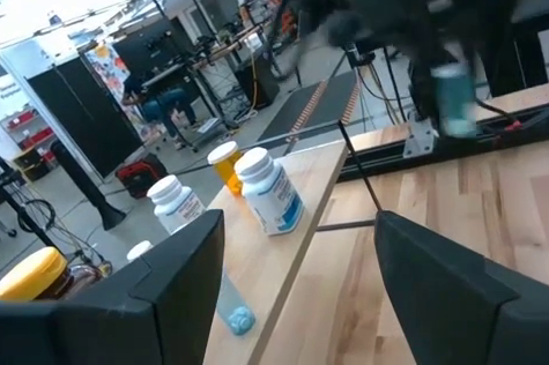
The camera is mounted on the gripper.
(1) Suppose the white cap at <225, 149> was accidentally set down in the yellow cap at <34, 274>'s spot. To return it, should it go right or left in this view?
Solution: Right
(2) If a perception system reported the white cap at <225, 149>'s side relative to the gripper in the camera view with left and right swapped by a bug, which side would it report, left or right?
Solution: Right
(3) If I put my fingers on the right side of the white bottle at <269, 193>, from the camera's view, are they between the white bottle at <269, 193> and the yellow cap at <34, 274>?
Solution: No
(4) If a ripple spread out evenly in all directions from the camera, which object would it pass first, the yellow cap at <34, 274> or the white cap at <225, 149>?
Solution: The yellow cap
